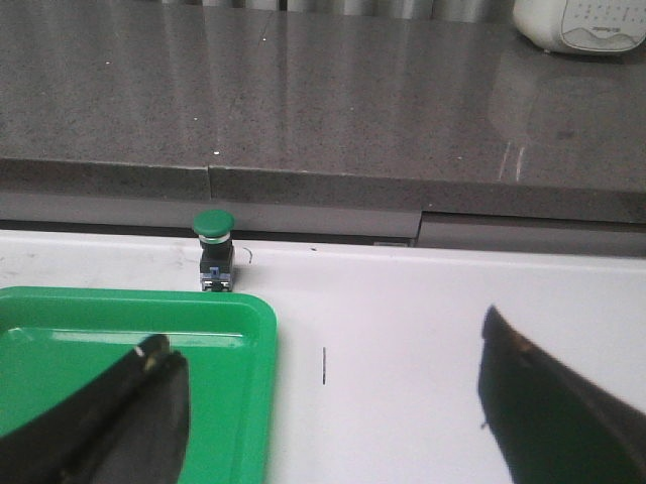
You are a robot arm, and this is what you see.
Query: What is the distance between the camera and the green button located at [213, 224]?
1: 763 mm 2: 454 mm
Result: 2
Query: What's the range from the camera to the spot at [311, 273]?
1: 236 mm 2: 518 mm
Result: 2
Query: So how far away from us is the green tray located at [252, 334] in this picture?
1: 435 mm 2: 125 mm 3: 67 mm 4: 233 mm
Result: 1
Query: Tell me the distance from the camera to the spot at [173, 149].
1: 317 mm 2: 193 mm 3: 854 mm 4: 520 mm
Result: 4
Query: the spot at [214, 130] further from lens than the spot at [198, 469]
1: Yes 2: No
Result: 1
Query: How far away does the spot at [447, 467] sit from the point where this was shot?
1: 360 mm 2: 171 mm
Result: 1
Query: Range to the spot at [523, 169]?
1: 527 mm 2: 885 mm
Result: 1
